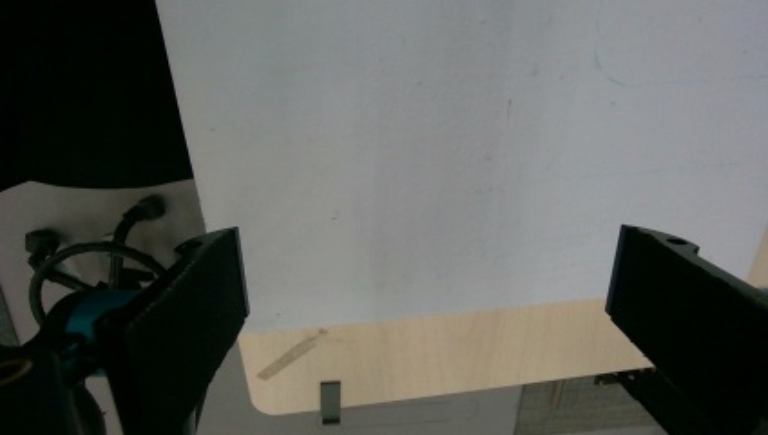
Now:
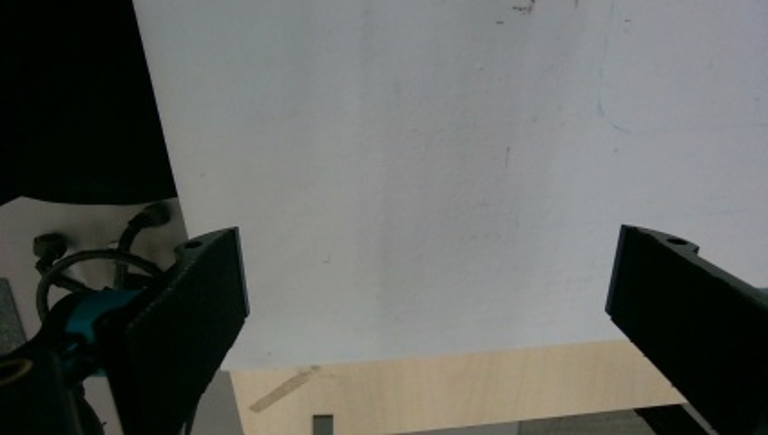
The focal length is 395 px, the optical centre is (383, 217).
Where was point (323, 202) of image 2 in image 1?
[331, 156]
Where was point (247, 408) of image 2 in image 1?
[255, 376]
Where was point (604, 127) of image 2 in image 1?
[601, 80]
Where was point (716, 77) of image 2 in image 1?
[706, 29]
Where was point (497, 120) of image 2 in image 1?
[499, 73]
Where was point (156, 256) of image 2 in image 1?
[152, 249]
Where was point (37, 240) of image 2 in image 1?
[28, 236]
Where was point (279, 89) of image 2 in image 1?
[289, 41]
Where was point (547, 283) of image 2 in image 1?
[550, 239]
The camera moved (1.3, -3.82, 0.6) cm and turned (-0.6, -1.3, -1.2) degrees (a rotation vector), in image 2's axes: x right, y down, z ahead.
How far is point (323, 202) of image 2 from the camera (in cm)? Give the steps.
In image 1: (331, 156)
Lens distortion: small
Without the rotation = (331, 156) rotated by (0.6, 1.3, 1.2) degrees = (341, 151)
Shift in y = 151 - 202 = -51 px
Pixels from centre = 151 - 217 = -66 px
Depth = (focal length * move down - pixels from centre * move ahead) / shift = (395 * (-3.82) - (-66) * 0.6) / (-51) = (-1508.9 - (-39.6)) / (-51) = -1469.3 / (-51) = 28.8 cm
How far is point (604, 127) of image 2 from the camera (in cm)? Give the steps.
In image 1: (601, 80)
Lens distortion: small
Without the rotation = (601, 80) rotated by (0.6, 1.3, 1.2) degrees = (617, 78)
Shift in y = 78 - 127 = -49 px
Pixels from centre = 78 - 217 = -139 px
Depth = (focal length * move down - pixels from centre * move ahead) / shift = (395 * (-3.82) - (-139) * 0.6) / (-49) = (-1508.9 - (-83.4)) / (-49) = -1425.5 / (-49) = 29.1 cm
